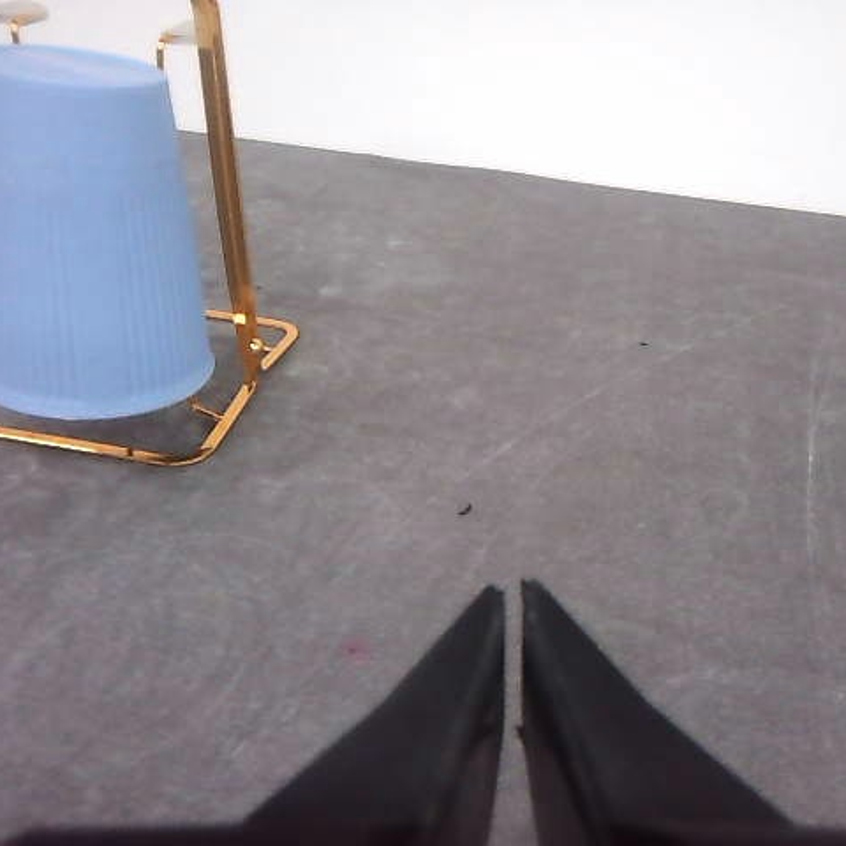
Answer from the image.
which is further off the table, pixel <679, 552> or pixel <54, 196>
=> pixel <54, 196>
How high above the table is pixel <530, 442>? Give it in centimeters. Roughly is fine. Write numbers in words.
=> zero centimetres
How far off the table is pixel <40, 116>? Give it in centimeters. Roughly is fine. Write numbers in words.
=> fourteen centimetres
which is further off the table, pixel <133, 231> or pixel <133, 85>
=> pixel <133, 85>
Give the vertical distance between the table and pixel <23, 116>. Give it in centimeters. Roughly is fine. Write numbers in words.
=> fourteen centimetres
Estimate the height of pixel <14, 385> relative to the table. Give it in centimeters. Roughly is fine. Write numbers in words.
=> five centimetres
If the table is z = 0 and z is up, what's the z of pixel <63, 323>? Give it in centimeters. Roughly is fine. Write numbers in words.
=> eight centimetres
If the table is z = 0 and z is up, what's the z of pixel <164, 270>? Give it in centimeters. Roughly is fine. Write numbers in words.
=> nine centimetres
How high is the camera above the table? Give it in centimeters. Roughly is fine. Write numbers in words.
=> twenty-one centimetres
